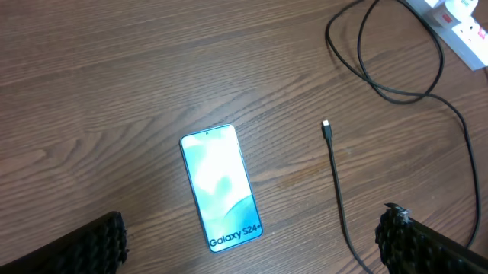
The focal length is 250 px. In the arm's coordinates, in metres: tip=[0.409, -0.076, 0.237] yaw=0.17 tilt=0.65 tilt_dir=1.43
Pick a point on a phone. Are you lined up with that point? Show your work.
Phone: pixel (210, 149)
Where the gripper would land, going straight down: (201, 190)
Gap right in the picture ≈ 0.009 m
Gap up in the picture ≈ 0.053 m
Picture right, in the arm's axes = (cos(yaw), sin(yaw)) = (cos(0.17), sin(0.17)) = (0.986, 0.169)
Picture up, in the arm's axes = (-sin(yaw), cos(yaw)) = (-0.169, 0.986)
Move = gap right * picture right + gap up * picture up = 0.009 * (0.986, 0.169) + 0.053 * (-0.169, 0.986) = (0.000, 0.054) m
Goal = tip + move = (0.409, -0.076) + (0.000, 0.054) = (0.409, -0.022) m
Length of the move = sqrt(0.000^2 + 0.054^2) = 0.054 m
Lined up (within 0.02 m)? 0.054 >= 0.02, so no
